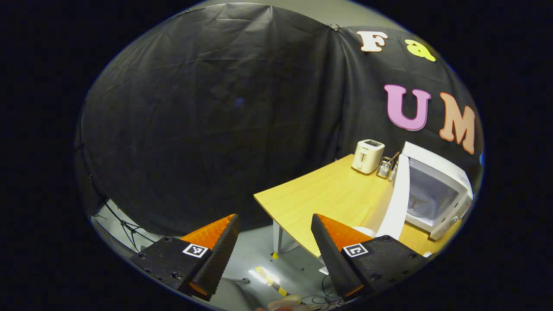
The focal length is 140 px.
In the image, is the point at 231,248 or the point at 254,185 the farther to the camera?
the point at 254,185

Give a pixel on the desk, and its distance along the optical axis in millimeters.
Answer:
[319, 194], 485 millimeters

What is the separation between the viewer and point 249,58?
0.474 meters

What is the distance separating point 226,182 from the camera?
0.659m

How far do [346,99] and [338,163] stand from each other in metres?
0.538

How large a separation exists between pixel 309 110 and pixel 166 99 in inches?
28.32

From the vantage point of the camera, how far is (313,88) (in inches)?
26.70

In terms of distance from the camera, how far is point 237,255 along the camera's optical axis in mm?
768

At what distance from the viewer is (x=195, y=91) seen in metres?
0.436

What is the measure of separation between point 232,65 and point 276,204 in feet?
2.191

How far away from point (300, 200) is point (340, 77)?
2.972 feet

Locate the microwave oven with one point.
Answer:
(436, 190)

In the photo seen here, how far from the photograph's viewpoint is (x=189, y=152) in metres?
0.520

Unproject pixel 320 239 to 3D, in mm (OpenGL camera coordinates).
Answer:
(40, -84, -100)

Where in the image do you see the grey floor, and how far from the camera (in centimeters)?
(259, 255), 78.6 centimeters

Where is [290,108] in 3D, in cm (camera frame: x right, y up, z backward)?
(7.6, 29.0, -66.6)

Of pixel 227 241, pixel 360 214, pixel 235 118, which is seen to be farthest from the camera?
pixel 235 118

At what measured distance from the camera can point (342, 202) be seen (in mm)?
437

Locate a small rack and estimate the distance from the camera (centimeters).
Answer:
(387, 167), 58.5 centimeters

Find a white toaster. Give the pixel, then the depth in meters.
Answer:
(367, 156), 0.584 meters

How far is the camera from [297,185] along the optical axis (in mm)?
536

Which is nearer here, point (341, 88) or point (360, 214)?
point (360, 214)
